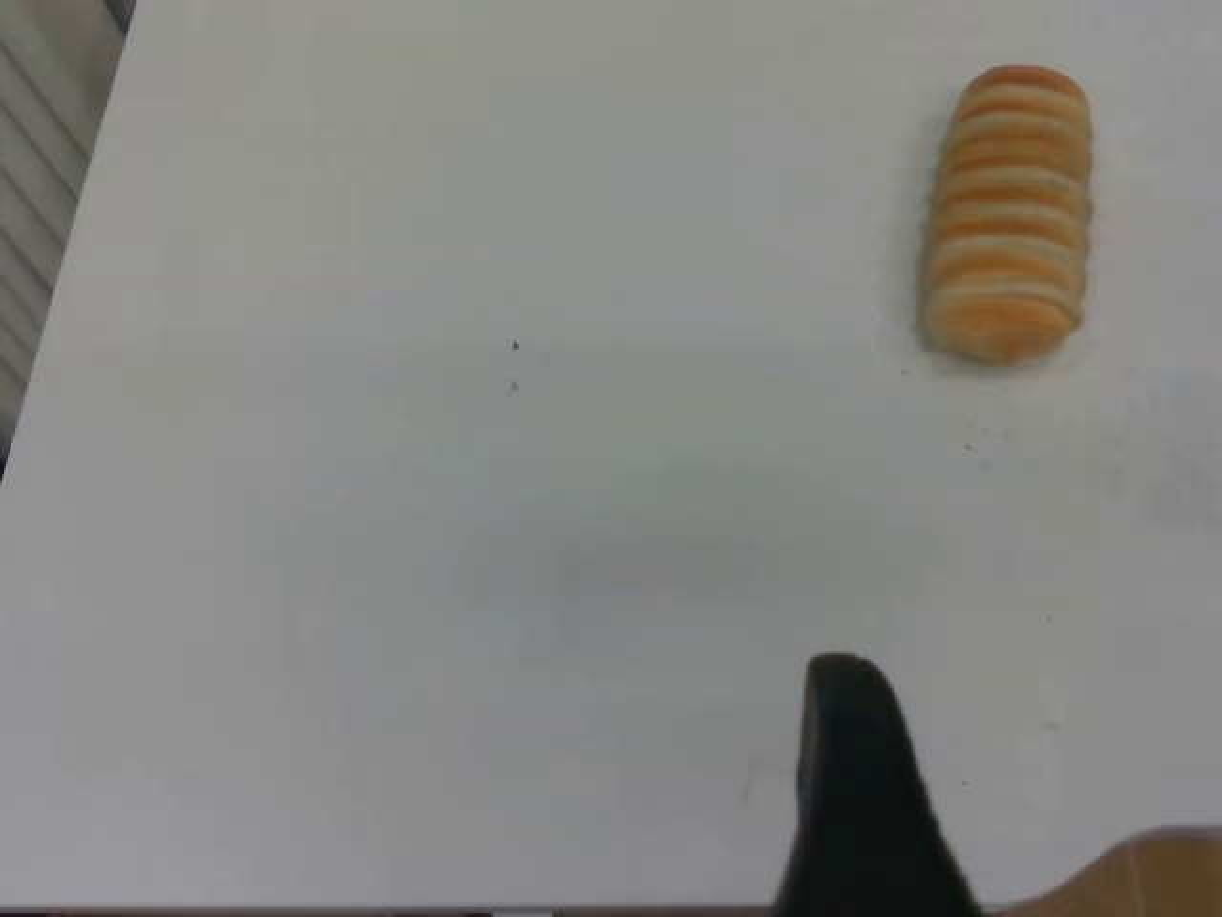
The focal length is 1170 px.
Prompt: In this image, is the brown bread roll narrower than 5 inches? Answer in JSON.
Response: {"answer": true}

